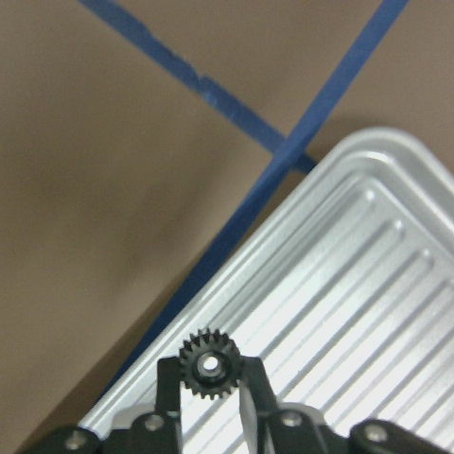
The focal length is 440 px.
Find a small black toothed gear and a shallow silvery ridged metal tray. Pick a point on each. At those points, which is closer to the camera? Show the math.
Small black toothed gear: at (209, 357), depth: about 16.1 cm
Shallow silvery ridged metal tray: at (350, 290), depth: about 20.8 cm
Comparison: 16.1 < 20.8
Answer: small black toothed gear
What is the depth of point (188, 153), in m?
0.20
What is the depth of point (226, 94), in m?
0.20
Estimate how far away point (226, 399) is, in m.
0.21
